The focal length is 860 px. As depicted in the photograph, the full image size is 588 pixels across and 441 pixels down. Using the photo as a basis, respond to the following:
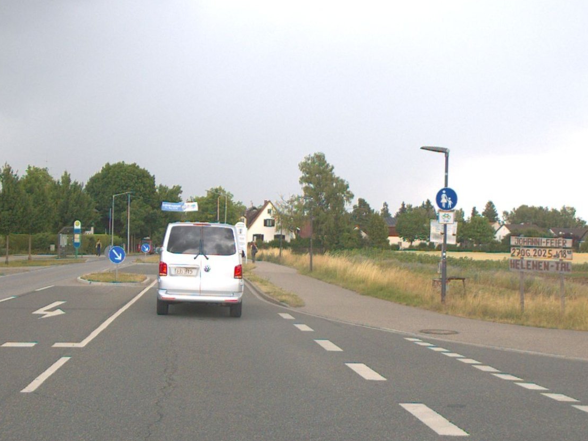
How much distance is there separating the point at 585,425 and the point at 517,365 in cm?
429

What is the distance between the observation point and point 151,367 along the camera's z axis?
10.5 m

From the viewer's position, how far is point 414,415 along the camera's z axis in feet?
25.8

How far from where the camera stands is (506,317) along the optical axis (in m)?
20.5

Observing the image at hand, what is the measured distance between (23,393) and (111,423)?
67.5 inches

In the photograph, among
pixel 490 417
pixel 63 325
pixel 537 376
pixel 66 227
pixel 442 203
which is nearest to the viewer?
pixel 490 417

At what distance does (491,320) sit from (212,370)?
10.9 m

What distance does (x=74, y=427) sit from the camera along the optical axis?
6980 millimetres

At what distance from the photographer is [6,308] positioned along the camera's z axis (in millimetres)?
19144

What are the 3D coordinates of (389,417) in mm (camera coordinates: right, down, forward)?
(853, 1691, 7791)

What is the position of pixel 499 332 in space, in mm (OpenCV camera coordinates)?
(3975, 2080, 17122)

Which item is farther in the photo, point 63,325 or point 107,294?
point 107,294

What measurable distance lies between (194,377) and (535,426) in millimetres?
3932

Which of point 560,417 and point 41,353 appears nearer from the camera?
point 560,417

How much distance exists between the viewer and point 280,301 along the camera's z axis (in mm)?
23768

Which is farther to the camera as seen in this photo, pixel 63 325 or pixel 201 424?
pixel 63 325

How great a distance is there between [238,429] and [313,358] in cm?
476

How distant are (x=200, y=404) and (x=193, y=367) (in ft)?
8.27

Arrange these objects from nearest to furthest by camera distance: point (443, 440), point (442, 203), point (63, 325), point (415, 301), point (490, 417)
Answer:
1. point (443, 440)
2. point (490, 417)
3. point (63, 325)
4. point (442, 203)
5. point (415, 301)

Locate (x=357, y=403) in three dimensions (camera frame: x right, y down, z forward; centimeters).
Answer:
(61, 168, 833)

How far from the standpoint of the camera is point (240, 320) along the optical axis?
17.8m

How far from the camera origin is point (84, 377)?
962cm

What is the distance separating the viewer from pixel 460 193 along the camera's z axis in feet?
75.6
